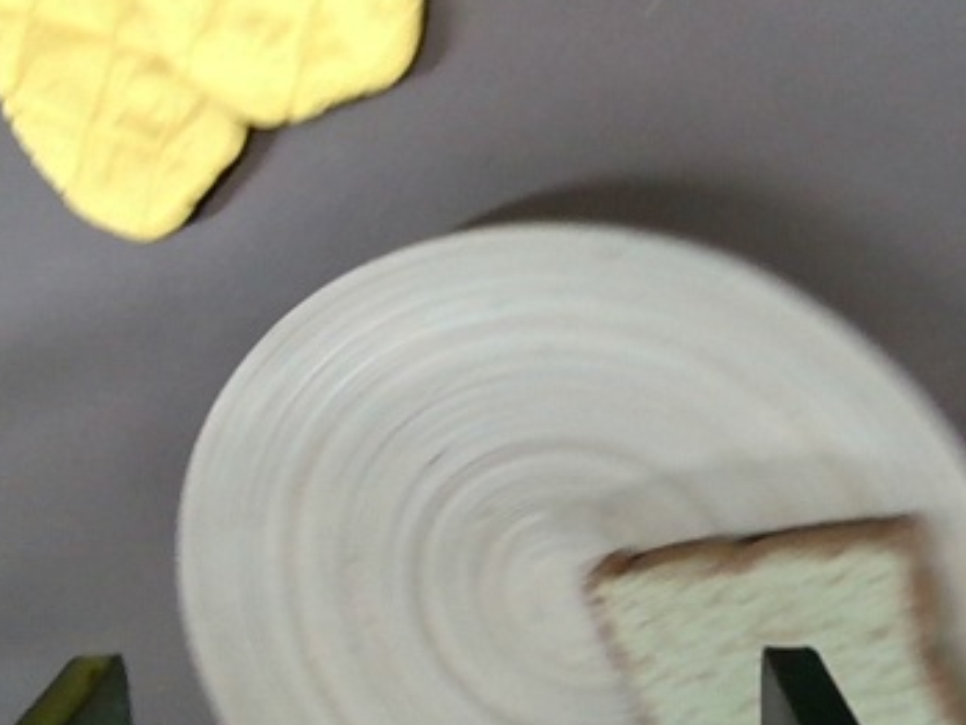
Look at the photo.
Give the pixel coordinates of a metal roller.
Not in this picture

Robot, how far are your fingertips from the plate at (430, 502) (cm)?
23.6

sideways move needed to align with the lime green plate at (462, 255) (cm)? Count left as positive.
Not in frame

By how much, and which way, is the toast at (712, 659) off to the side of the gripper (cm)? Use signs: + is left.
-7.8

